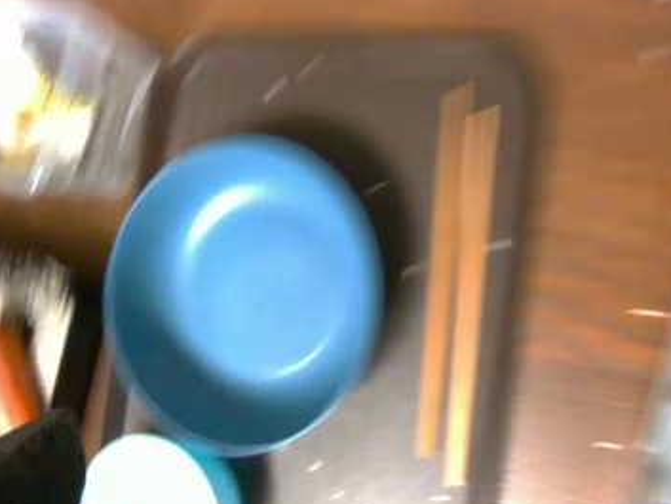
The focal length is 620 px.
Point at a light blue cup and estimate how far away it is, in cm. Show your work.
Location: (244, 271)
Edges: (143, 194), (344, 396)
Size in the image = √((344 − 143)² + (396 − 194)²) = 285 px
Physical size ≈ 20.0 cm
Depth = focal length × physical size ÷ size in the image = 620 × 20.0 ÷ 285 = 43.5 cm
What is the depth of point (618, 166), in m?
0.381
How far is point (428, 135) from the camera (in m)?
0.420
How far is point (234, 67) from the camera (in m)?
0.476
